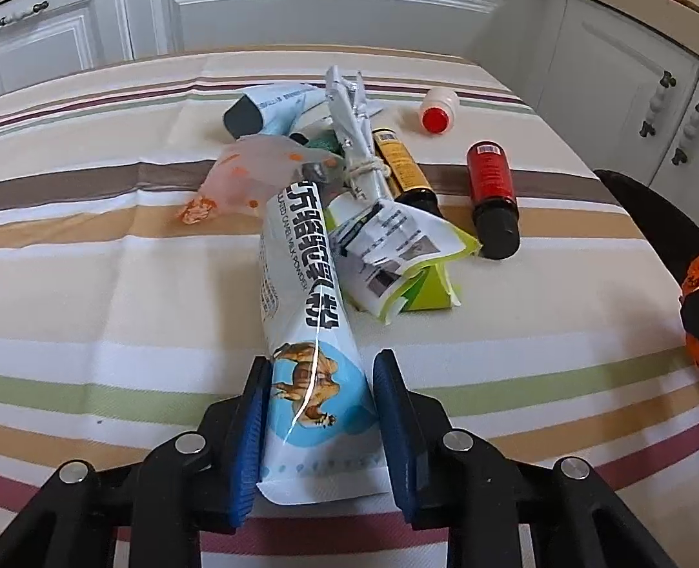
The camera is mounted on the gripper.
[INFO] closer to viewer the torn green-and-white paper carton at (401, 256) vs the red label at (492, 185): The torn green-and-white paper carton
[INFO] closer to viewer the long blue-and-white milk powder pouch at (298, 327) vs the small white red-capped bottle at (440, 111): The long blue-and-white milk powder pouch
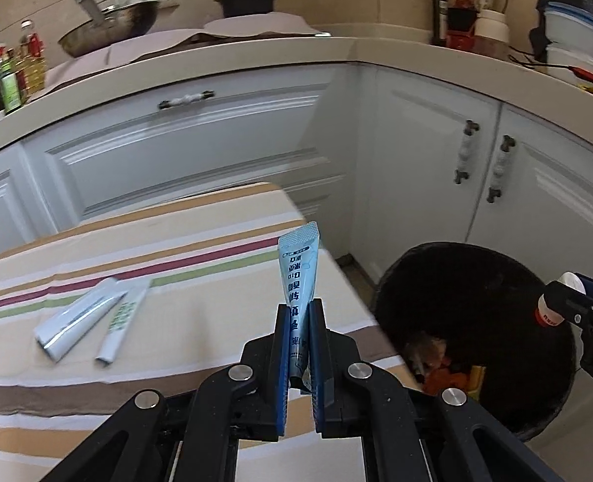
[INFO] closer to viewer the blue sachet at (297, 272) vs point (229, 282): The blue sachet at (297, 272)
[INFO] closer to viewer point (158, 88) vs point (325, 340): Point (325, 340)
